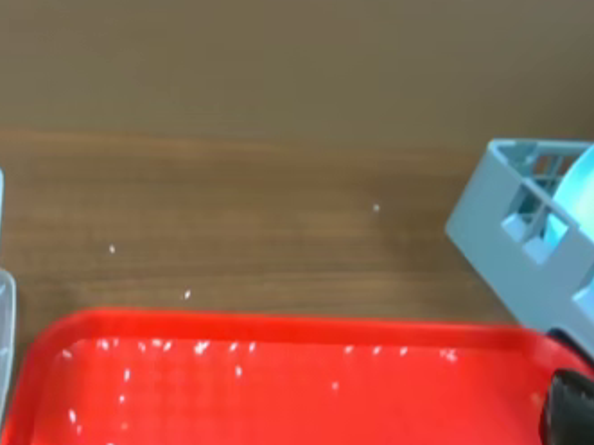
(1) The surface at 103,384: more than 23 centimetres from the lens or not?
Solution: yes
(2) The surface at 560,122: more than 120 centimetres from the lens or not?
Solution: no
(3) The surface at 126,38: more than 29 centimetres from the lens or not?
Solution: yes
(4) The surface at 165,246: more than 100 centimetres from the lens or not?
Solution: no
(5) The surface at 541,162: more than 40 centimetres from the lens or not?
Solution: yes
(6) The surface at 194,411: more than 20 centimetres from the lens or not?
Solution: yes
